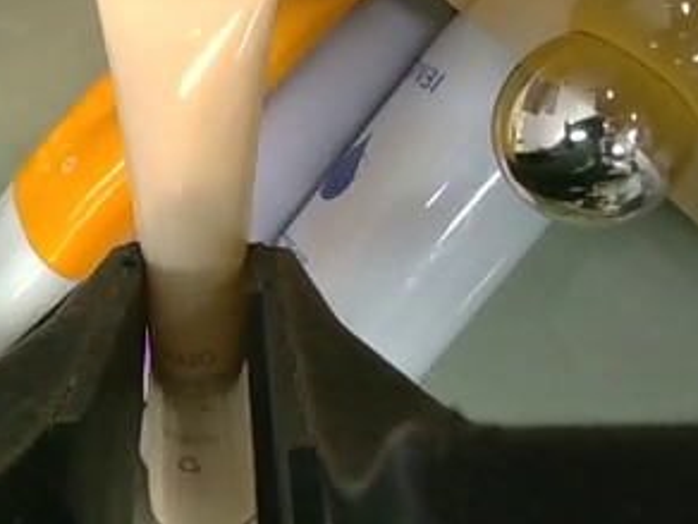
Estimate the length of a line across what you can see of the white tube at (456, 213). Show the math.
Physical size ≈ 4.1 cm
Opposite edges: (362, 136), (515, 262)
Apparent size = √((515 − 362)² + (262 − 136)²) = 198 px
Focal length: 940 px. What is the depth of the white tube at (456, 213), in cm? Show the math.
Distance from the camera = focal length × physical size ÷ apparent size = 940 × 4.1 ÷ 198 = 19.5 cm
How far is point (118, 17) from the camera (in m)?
0.12
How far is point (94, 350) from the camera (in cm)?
10.2
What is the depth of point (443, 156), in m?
0.19
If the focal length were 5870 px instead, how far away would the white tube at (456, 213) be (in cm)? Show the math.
Distance from the camera = focal length × physical size ÷ apparent size = 5870 × 4.1 ÷ 198 = 121.6 cm
